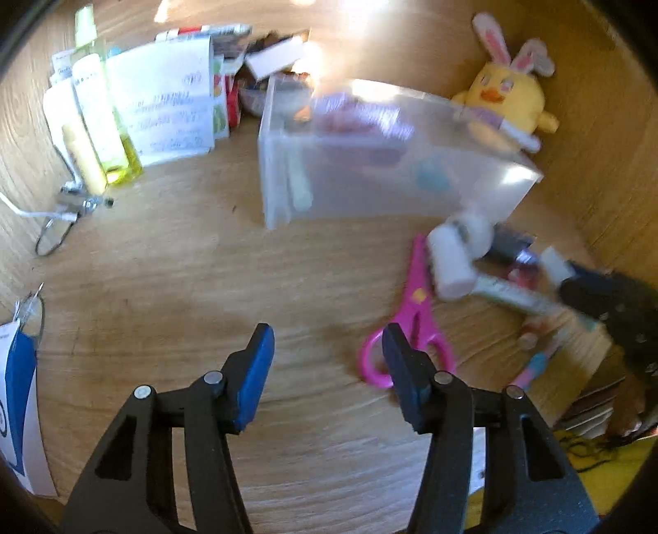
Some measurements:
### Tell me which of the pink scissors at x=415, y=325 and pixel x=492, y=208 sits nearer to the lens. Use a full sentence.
Of the two, the pink scissors at x=415, y=325 and pixel x=492, y=208, the one nearest the camera is the pink scissors at x=415, y=325.

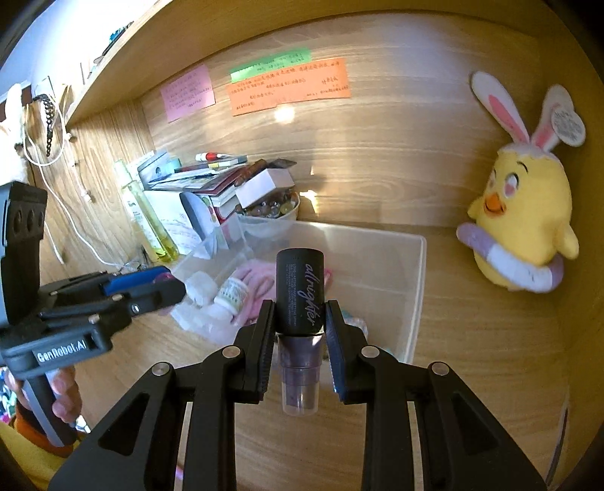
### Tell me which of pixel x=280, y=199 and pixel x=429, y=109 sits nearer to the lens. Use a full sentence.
Of the two, pixel x=280, y=199 and pixel x=429, y=109, the one nearest the camera is pixel x=429, y=109.

